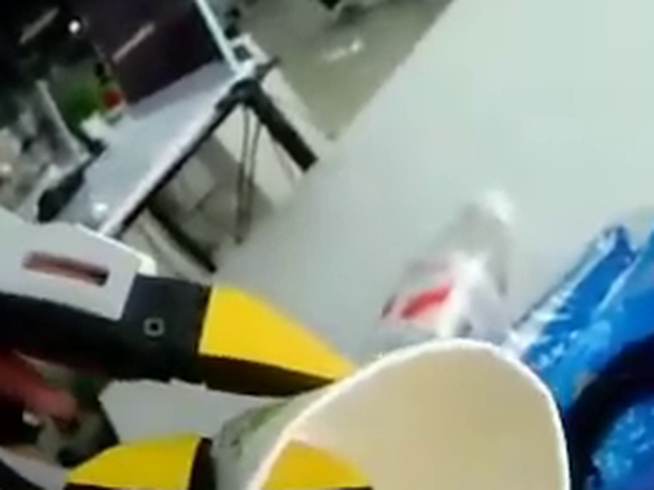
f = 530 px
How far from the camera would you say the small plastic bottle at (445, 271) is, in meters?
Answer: Roughly 0.287 m.
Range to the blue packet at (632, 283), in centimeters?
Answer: I'd say 22.3 cm.
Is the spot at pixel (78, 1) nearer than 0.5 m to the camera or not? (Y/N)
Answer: N
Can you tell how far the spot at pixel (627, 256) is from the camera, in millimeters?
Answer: The camera is 243 mm from the spot at pixel (627, 256).
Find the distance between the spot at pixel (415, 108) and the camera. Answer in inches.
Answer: Roughly 22.8 in from the viewpoint.
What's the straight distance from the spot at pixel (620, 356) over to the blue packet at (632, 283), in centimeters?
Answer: About 3.5 cm apart.
